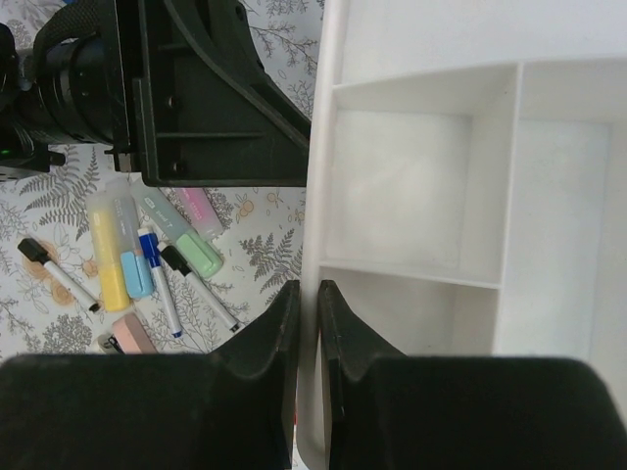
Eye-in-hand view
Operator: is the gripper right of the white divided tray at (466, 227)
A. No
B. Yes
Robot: A
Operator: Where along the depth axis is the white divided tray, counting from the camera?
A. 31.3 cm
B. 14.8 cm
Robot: B
